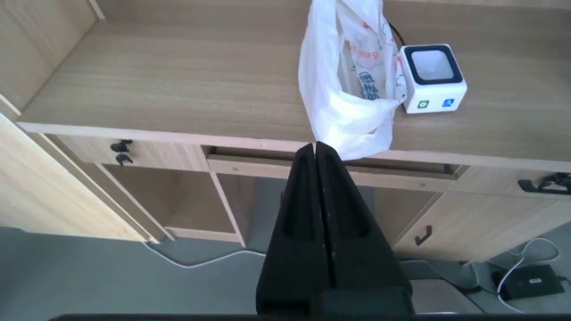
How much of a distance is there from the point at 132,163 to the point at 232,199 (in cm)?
31.3

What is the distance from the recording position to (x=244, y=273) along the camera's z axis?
1.113 metres

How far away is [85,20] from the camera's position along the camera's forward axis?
26.82 inches

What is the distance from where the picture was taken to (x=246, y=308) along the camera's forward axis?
1.045m

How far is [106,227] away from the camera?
3.228ft

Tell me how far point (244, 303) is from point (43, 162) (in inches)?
29.83

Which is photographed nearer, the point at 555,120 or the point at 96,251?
the point at 555,120

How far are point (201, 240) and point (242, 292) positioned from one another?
269mm

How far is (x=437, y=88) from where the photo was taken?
50.4cm

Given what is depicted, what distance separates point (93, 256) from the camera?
45.39 inches

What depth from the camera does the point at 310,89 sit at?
18.83 inches

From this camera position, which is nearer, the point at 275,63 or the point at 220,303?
the point at 275,63

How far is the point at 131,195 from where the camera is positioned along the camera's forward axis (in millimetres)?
852

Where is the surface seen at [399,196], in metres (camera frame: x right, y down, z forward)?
(0.374, 0.105, 0.945)

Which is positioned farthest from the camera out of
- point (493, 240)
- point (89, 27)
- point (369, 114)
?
point (493, 240)

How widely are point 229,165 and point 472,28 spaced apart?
666 millimetres

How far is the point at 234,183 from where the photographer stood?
2.884 feet

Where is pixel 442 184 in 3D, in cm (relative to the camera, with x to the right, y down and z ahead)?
(33.3, 4.2, 61.2)

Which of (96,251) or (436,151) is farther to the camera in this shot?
(96,251)

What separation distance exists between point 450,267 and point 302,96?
979mm

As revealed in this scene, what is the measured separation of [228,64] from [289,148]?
240mm

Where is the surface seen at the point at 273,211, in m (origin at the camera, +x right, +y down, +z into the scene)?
(-0.044, 0.204, 1.257)

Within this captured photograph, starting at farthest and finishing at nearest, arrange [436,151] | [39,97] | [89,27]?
[89,27], [39,97], [436,151]
